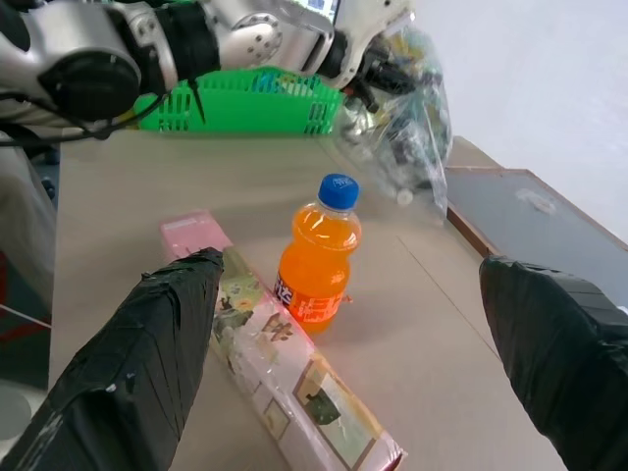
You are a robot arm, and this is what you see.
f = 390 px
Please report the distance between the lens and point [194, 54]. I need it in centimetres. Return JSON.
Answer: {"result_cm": 30.4}
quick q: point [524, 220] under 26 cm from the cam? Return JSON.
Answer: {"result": false}
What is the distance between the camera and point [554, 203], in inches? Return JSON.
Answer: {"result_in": 25.9}
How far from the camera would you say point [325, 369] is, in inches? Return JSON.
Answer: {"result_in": 10.6}
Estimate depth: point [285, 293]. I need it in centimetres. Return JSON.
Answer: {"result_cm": 32.1}
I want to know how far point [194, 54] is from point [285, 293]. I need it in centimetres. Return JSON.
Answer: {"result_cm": 20.6}
